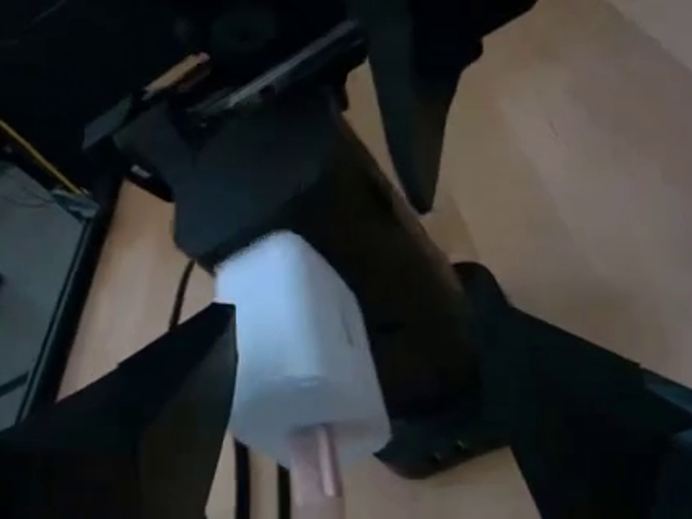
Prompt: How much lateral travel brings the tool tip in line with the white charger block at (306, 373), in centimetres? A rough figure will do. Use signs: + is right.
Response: -1

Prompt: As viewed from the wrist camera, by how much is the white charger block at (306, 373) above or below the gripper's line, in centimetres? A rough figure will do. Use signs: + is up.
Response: -1

